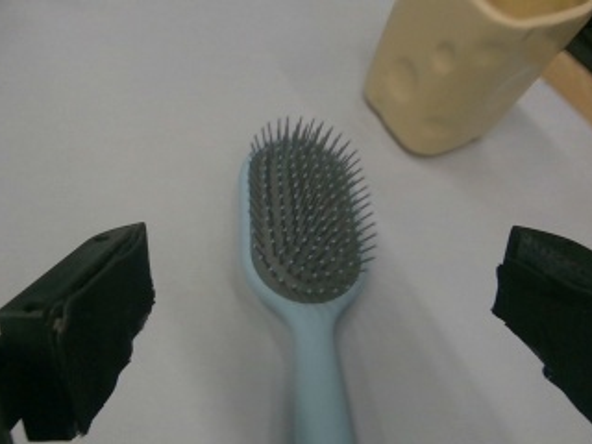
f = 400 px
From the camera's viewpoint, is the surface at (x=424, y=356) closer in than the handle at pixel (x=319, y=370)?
No
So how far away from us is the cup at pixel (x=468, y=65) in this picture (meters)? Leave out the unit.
0.221
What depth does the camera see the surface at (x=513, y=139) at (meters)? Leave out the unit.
0.321
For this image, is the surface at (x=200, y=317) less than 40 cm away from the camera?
Yes
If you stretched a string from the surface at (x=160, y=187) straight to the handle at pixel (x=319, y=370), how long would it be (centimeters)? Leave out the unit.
14.2
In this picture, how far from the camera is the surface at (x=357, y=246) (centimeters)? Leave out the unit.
21.7
